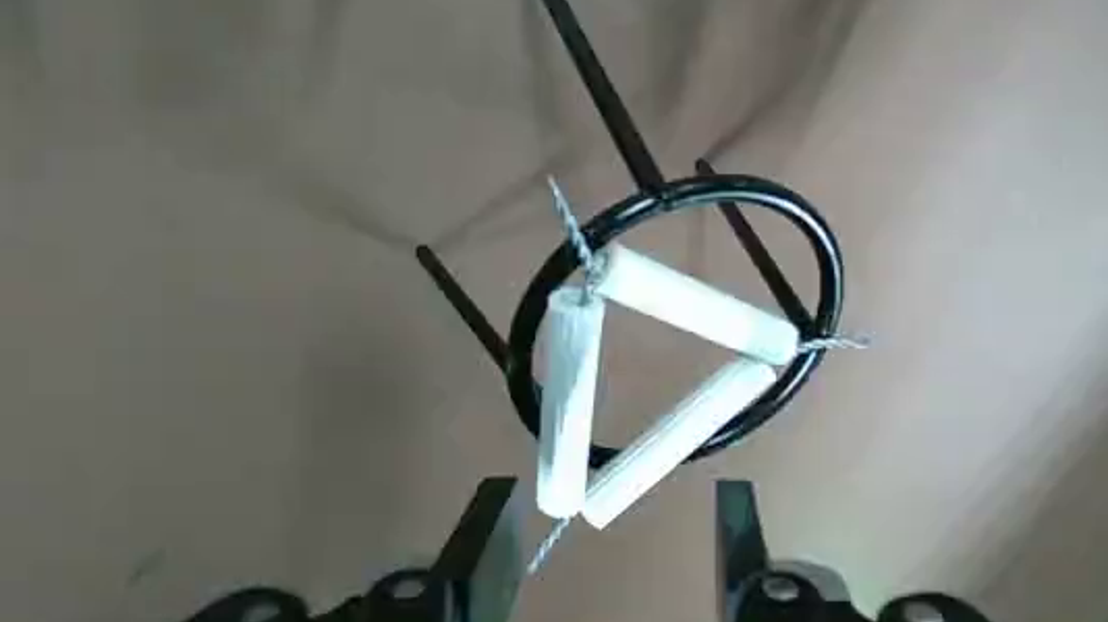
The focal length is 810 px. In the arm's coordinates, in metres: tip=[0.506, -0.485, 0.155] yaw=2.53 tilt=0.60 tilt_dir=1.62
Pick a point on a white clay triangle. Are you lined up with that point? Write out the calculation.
White clay triangle: pixel (691, 444)
Spot straight below the gripper: (592, 455)
Gap right in the image ≈ 0.025 m
Gap up in the image ≈ -0.009 m
Image right, in the arm's axes = (cos(yaw), sin(yaw)) = (cos(2.53), sin(2.53)) = (-0.819, 0.574)
Image up, in the arm's axes = (-sin(yaw), cos(yaw)) = (-0.574, -0.819)
Move = gap right × image right + gap up × image up = 0.025 × (-0.819, 0.574) + (-0.009) × (-0.574, -0.819) = (-0.015, 0.022) m
Target = tip + move = (0.506, -0.485) + (-0.015, 0.022) = (0.491, -0.463) m
Length of the move = √((-0.015)² + 0.022²) = 0.027 m
Lined up (within 0.02 m)? 0.027 ≥ 0.02, so no
